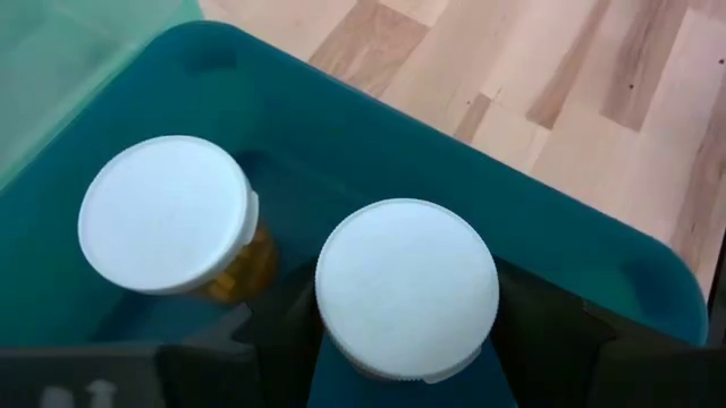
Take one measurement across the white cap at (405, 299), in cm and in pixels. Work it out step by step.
Physical span ~ 4.5 cm
Opposite edges: (398, 379), (415, 200)
Span in pixels = sqrt((415 - 398)**2 + (379 - 200)**2) = 180 px
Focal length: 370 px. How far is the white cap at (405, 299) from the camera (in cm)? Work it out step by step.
Depth = focal length * physical span / span in pixels = 370 * 4.5 / 180 = 9.2 cm
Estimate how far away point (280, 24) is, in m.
0.21
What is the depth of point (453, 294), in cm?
9.2
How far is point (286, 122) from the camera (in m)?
0.16
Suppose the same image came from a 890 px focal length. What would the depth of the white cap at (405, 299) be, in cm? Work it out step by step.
Depth = focal length * physical span / span in pixels = 890 * 4.5 / 180 = 22.2 cm
